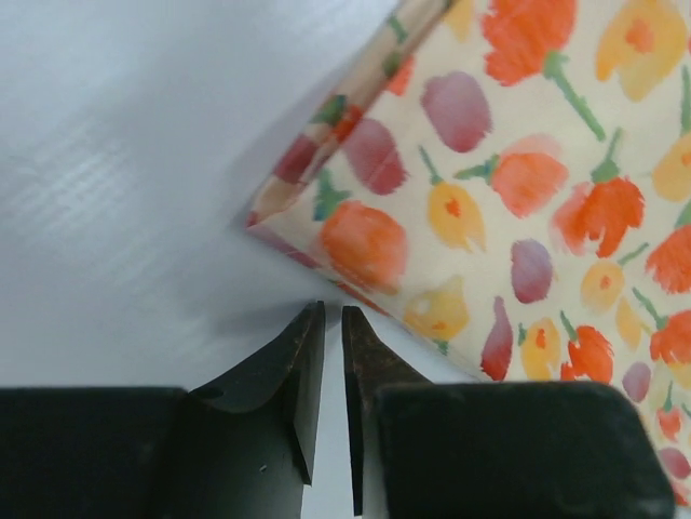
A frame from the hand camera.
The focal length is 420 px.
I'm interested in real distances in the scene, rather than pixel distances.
Pixel [540, 340] lies at a distance from pixel [157, 171] of about 14.9 cm.
Pixel [592, 345] lies at a distance from pixel [106, 156] of about 19.3 cm.
Pixel [375, 306] lies at a distance from pixel [465, 319] of about 3.2 cm.
